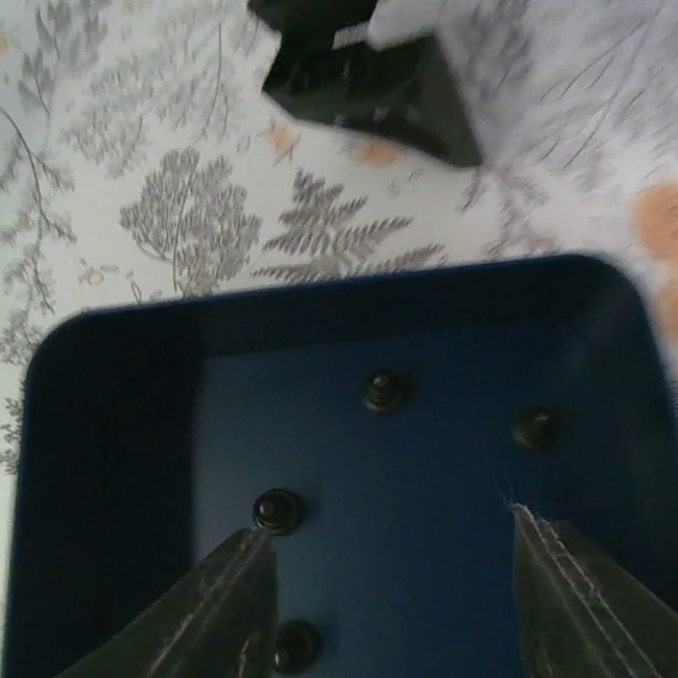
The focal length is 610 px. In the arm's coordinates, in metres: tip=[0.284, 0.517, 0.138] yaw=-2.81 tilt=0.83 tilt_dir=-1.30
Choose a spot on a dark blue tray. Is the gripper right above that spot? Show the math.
Dark blue tray: at (197, 408)
Spot straight below the gripper: (395, 576)
Error right in the image ≈ -0.074 m
Error up in the image ≈ 0.058 m
Image right, in the arm's axes = (cos(yaw), sin(yaw)) = (cos(-2.81), sin(-2.81)) = (-0.946, -0.326)
Image up, in the arm's axes = (-sin(yaw), cos(yaw)) = (0.326, -0.946)
Move = error right × image right + error up × image up = -0.074 × (-0.946, -0.326) + 0.058 × (0.326, -0.946) = (0.089, -0.031) m
New position = tip + move = (0.284, 0.517) + (0.089, -0.031) = (0.373, 0.486) m
Distance to move = √(0.089² + (-0.031)²) = 0.094 m
Lined up (within 0.02 m)? 0.094 ≥ 0.02, so no
